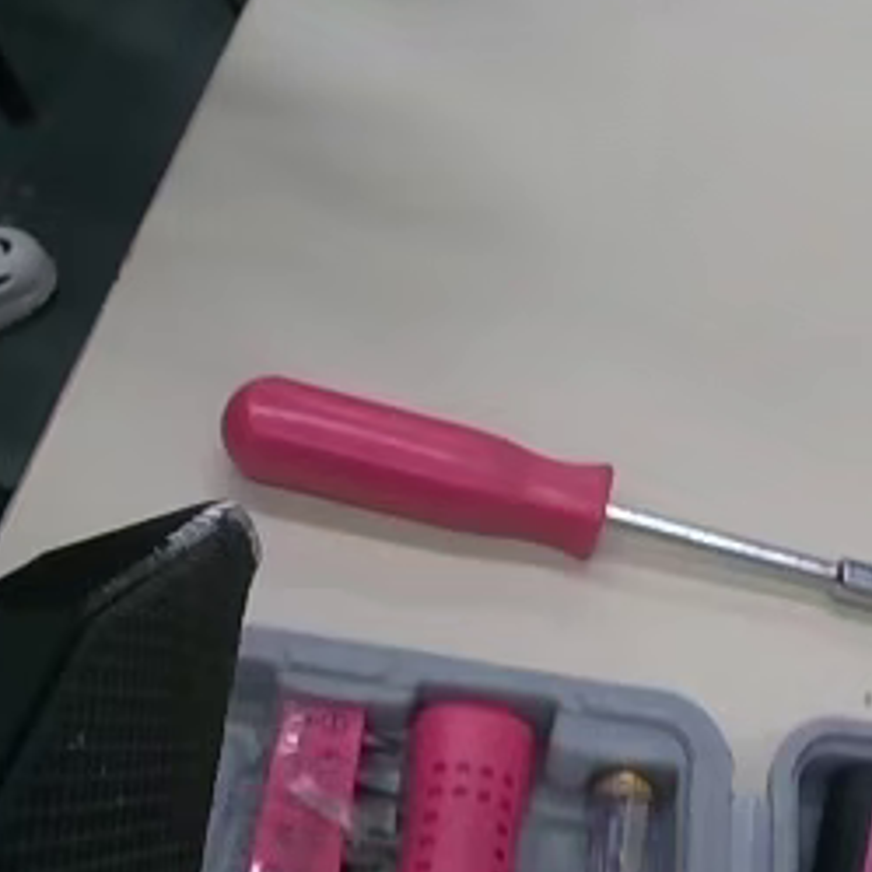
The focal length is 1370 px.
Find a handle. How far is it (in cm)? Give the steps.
Pixel: (306, 439)
Edge pixels: (226, 419), (603, 513)
Size in the image = √((603 − 226)² + (513 − 419)²) = 389 px
Actual size ≈ 8.3 cm
Distance = focal length × actual size / size in the image = 1370 × 8.3 / 389 = 29.2 cm
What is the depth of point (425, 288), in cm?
35.2
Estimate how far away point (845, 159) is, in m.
0.413
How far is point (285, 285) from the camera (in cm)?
34.5
